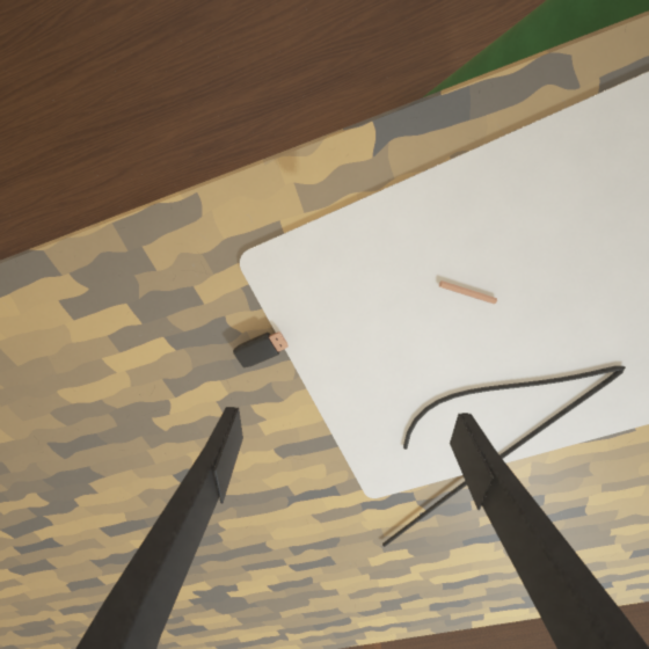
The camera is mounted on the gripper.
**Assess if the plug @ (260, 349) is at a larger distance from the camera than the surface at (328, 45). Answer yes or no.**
no

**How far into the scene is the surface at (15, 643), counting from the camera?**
18.6 in or so.

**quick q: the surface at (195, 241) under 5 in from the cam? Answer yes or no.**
no

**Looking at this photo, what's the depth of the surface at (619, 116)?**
Roughly 7.0 in from the viewpoint.

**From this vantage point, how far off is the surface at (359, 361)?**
I'd estimate 9.8 in.

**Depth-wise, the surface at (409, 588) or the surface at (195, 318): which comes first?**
That's the surface at (195, 318).

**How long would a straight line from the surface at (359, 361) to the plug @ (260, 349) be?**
~3.1 in

